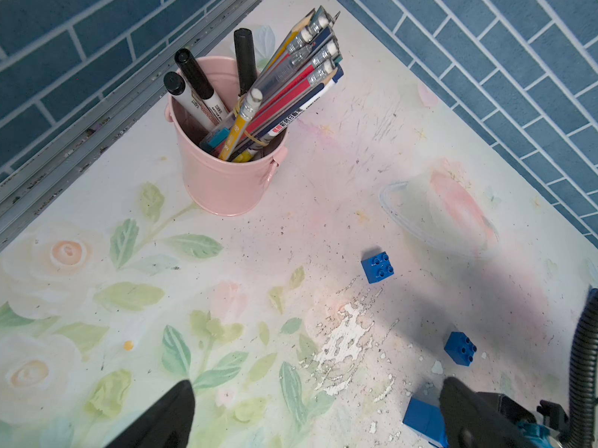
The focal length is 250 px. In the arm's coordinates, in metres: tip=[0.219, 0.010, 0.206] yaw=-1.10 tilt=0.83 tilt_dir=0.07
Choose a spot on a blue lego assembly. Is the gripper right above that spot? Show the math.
Blue lego assembly: pixel (461, 349)
Where the gripper would land: (243, 338)
Offset right in the image ≈ 0.295 m
Offset up in the image ≈ -0.021 m
Image right, in the arm's axes = (cos(yaw), sin(yaw)) = (cos(-1.10), sin(-1.10)) = (0.454, -0.891)
Image up, in the arm's axes = (-sin(yaw), cos(yaw)) = (0.891, 0.454)
Move = offset right · image right + offset up · image up = 0.295 · (0.454, -0.891) + (-0.021) · (0.891, 0.454) = (0.115, -0.272) m
Target = tip + move = (0.219, 0.010) + (0.115, -0.272) = (0.334, -0.262) m
Length of the move = √(0.115² + (-0.272)²) = 0.295 m
Lined up (within 0.02 m)? 0.295 ≥ 0.02, so no
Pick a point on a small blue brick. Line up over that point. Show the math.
Small blue brick: pixel (424, 420)
Where the gripper would land: (243, 338)
Offset right in the image ≈ 0.215 m
Offset up in the image ≈ -0.093 m
Image right, in the arm's axes = (cos(yaw), sin(yaw)) = (cos(-1.10), sin(-1.10)) = (0.454, -0.891)
Image up, in the arm's axes = (-sin(yaw), cos(yaw)) = (0.891, 0.454)
Move = offset right · image right + offset up · image up = 0.215 · (0.454, -0.891) + (-0.093) · (0.891, 0.454) = (0.015, -0.234) m
Target = tip + move = (0.219, 0.010) + (0.015, -0.234) = (0.234, -0.224) m
Length of the move = √(0.015² + (-0.234)²) = 0.234 m
Lined up before the move (within 0.02 m)? 0.234 ≥ 0.02, so no
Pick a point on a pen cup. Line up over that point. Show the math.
Pen cup: pixel (226, 186)
Where the gripper would land: (243, 338)
Offset right in the image ≈ -0.035 m
Offset up in the image ≈ 0.128 m
Image right, in the arm's axes = (cos(yaw), sin(yaw)) = (cos(-1.10), sin(-1.10)) = (0.454, -0.891)
Image up, in the arm's axes = (-sin(yaw), cos(yaw)) = (0.891, 0.454)
Move = offset right · image right + offset up · image up = -0.035 · (0.454, -0.891) + 0.128 · (0.891, 0.454) = (0.098, 0.089) m
Target = tip + move = (0.219, 0.010) + (0.098, 0.089) = (0.317, 0.099) m
Length of the move = √(0.098² + 0.089²) = 0.132 m
Lined up before the move (within 0.02 m)? 0.132 ≥ 0.02, so no
